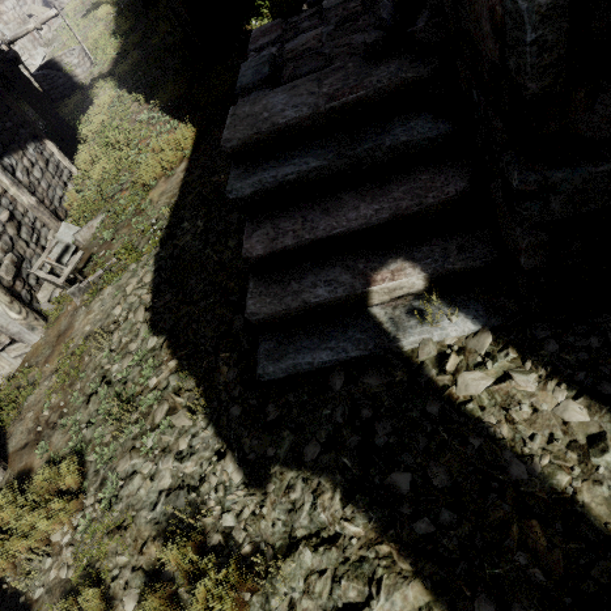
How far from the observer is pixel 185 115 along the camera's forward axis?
28.8ft

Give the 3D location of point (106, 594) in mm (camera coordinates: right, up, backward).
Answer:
(-1724, -2512, -3677)

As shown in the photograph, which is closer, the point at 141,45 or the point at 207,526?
the point at 207,526

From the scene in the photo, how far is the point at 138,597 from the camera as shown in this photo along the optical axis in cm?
353

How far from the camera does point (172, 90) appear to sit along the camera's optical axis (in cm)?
957

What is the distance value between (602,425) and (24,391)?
6.59 m

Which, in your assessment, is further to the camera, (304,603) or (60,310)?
(60,310)

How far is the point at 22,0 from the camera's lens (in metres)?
25.6

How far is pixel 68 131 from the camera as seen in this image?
1139 centimetres

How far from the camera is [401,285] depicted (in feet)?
12.3

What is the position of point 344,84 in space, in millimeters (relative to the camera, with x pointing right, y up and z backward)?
(397, 2217, -4196)

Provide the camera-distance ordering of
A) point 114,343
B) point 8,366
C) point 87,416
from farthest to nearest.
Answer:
point 8,366 → point 114,343 → point 87,416

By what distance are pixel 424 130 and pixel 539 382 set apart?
238cm

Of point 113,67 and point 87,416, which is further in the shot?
point 113,67

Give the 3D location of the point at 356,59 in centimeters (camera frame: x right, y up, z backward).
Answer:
(55, 263, -447)

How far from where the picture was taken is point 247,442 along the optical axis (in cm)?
387

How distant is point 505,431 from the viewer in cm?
294

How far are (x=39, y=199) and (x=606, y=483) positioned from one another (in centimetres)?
954

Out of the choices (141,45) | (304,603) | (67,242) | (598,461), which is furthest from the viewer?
(141,45)

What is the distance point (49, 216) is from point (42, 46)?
18.2 metres

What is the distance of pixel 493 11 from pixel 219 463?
3857mm

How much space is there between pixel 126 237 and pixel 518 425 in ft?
21.2

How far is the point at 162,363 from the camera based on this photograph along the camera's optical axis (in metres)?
4.98
